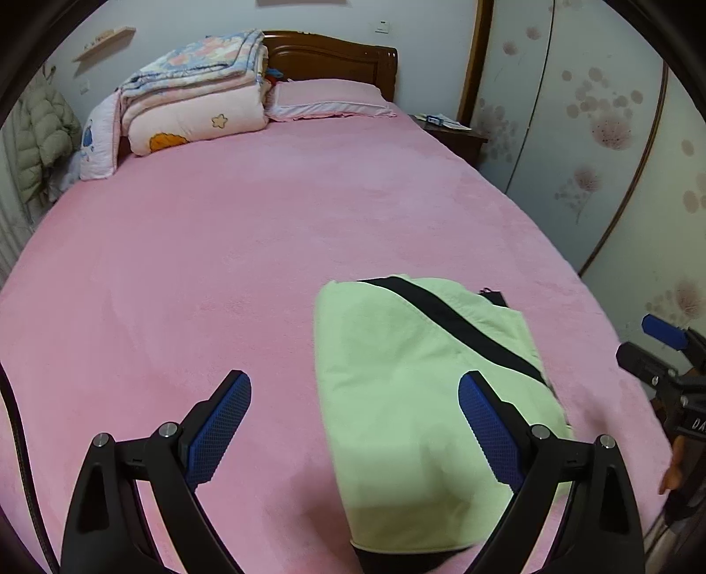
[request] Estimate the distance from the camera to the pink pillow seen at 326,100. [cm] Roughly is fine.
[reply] About 104 cm from the camera.
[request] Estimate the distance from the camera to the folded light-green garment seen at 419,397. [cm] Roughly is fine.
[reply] About 23 cm from the camera.
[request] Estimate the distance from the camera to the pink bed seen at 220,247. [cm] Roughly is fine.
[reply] About 43 cm from the camera.
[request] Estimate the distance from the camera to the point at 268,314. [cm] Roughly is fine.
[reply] About 34 cm from the camera.
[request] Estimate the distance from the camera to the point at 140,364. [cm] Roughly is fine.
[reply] About 27 cm from the camera.
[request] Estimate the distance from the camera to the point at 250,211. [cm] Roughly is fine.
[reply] About 50 cm from the camera.
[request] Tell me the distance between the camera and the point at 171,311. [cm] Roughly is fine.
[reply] It's about 33 cm away.
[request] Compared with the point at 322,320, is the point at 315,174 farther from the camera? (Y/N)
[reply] Y
